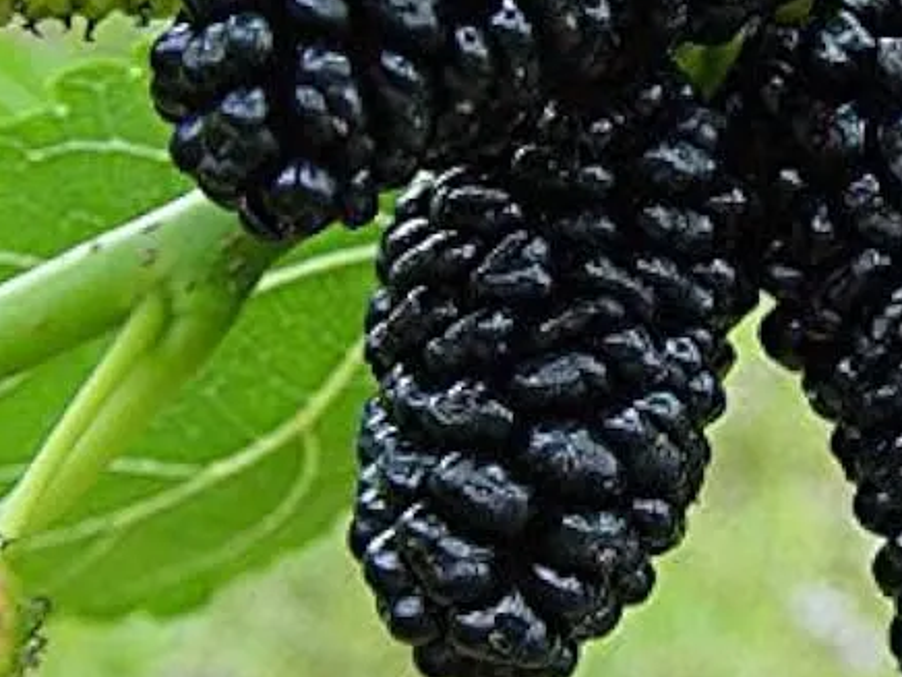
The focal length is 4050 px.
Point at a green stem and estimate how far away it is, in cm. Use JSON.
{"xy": [133, 384], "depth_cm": 14.8}
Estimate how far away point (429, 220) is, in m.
0.15
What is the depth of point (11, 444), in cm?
17.9
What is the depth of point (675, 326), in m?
0.15
